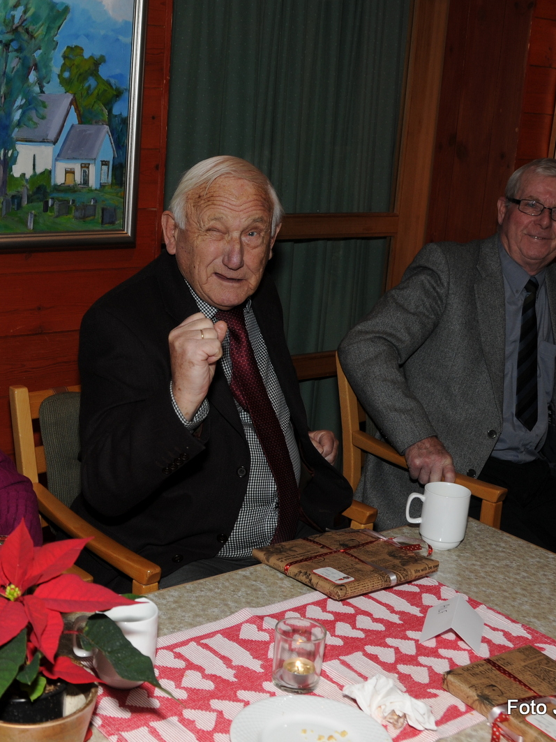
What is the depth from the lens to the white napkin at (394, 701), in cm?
114.5
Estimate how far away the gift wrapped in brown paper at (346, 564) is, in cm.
155.9
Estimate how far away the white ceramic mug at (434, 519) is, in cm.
168.6
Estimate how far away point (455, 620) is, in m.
1.351
